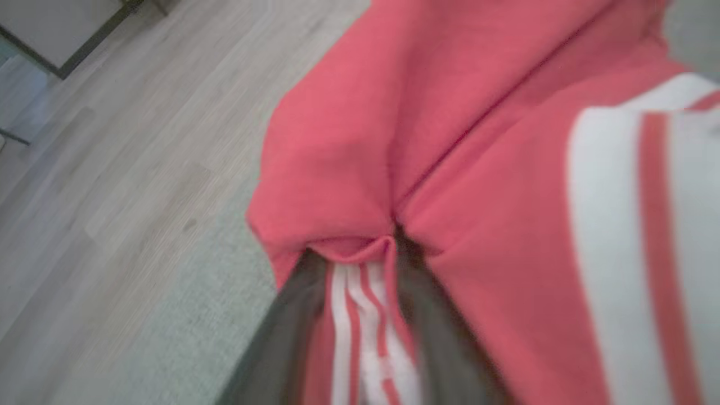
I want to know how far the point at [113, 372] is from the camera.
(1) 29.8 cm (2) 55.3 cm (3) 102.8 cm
(2)
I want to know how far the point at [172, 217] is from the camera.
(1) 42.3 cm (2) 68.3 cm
(2)
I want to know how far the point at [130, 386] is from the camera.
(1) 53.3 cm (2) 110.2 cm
(1)
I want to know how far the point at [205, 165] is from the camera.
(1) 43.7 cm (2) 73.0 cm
(2)
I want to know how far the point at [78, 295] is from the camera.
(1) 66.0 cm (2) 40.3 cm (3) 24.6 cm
(1)
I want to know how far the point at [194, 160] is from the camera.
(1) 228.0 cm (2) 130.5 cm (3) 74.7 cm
(3)
